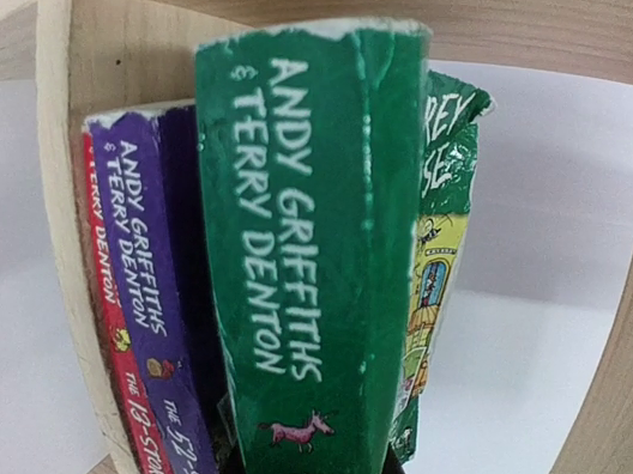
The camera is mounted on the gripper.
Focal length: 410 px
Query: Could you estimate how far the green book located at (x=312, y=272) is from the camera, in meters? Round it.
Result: 0.05 m
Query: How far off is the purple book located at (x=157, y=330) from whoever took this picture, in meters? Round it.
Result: 0.08 m
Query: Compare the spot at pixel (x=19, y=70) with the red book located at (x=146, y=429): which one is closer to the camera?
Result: the red book located at (x=146, y=429)
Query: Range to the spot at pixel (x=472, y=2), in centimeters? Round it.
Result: 9 cm
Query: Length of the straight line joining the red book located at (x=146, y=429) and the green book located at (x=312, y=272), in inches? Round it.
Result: 3 in
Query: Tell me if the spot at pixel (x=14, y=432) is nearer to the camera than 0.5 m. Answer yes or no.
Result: yes
